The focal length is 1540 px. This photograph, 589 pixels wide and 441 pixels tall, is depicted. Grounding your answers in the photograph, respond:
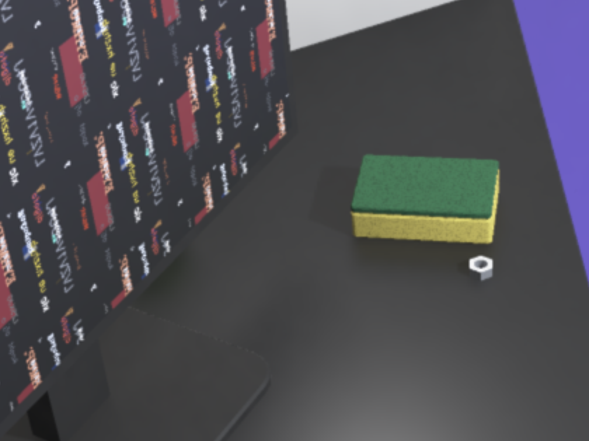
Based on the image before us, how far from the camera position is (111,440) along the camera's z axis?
3.354ft

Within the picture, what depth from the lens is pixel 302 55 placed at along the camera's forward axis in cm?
139.8

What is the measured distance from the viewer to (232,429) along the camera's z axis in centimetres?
102.8

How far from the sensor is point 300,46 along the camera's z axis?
4.617 ft

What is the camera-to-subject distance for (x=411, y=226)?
1.17m

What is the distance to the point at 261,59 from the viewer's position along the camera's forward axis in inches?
42.97

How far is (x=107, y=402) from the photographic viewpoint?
1.05 m

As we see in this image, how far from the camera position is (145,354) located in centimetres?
108.5

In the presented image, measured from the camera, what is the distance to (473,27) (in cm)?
141.1
